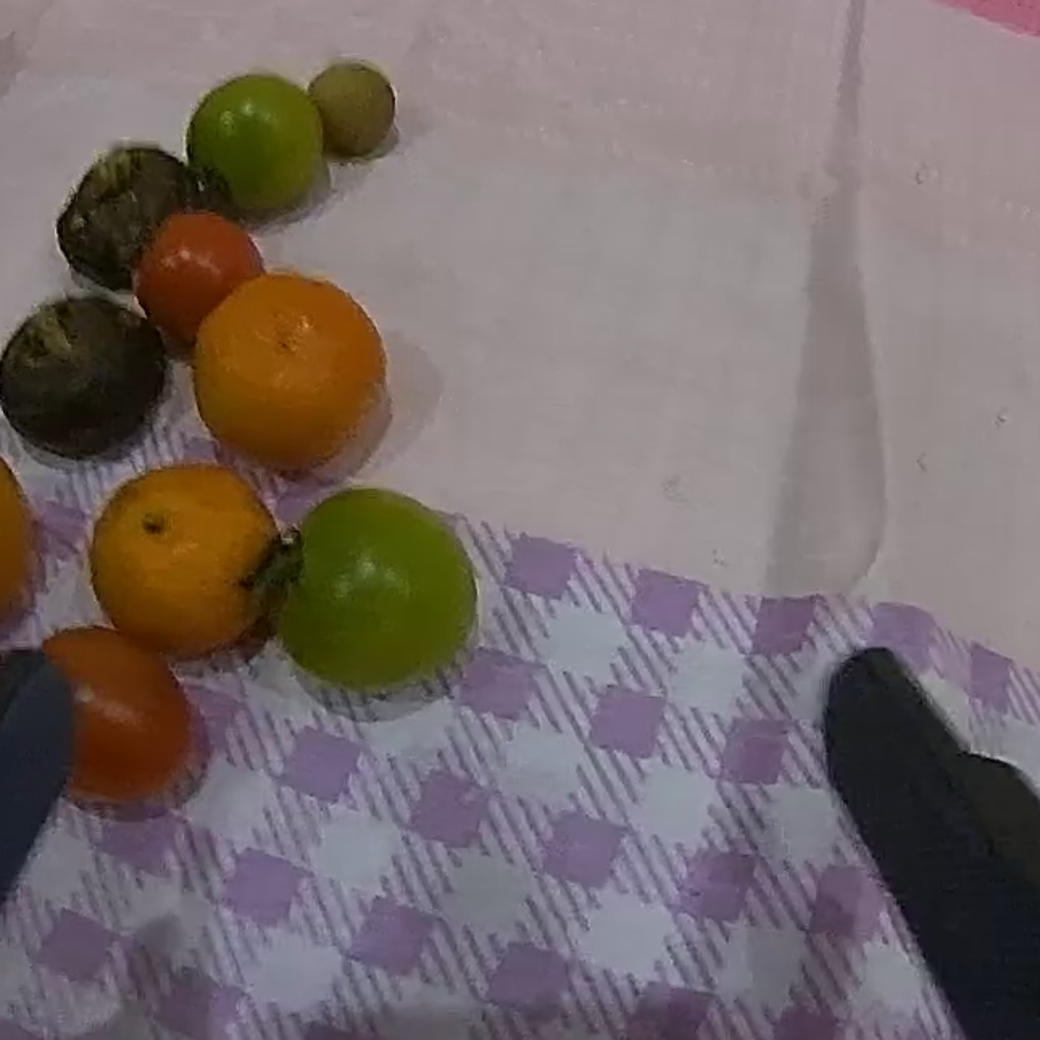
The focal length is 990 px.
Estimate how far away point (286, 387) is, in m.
0.192
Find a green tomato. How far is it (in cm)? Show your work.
Position in the image: (378, 607)
Edges: (359, 689), (404, 496)
Apparent span = √((404 − 359)² + (689 − 496)²) = 198 px
True span ≈ 3.5 cm
Depth = focal length × true span ÷ apparent span = 990 × 3.5 ÷ 198 = 17.5 cm
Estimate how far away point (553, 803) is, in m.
0.167
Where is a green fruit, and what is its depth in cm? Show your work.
Position in the image: (253, 133)
Edges: (220, 182), (307, 95)
Apparent span = √((307 − 220)² + (182 − 95)²) = 123 px
True span ≈ 3.1 cm
Depth = focal length × true span ÷ apparent span = 990 × 3.1 ÷ 123 = 25.0 cm
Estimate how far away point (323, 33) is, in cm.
31.1
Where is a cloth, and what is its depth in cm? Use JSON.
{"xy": [844, 242], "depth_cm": 24.4}
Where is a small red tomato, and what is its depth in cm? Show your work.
Position in the image: (199, 257)
Edges: (146, 314), (235, 223)
Apparent span = √((235 − 146)² + (314 − 223)²) = 127 px
True span ≈ 2.9 cm
Depth = focal length × true span ÷ apparent span = 990 × 2.9 ÷ 127 = 22.6 cm
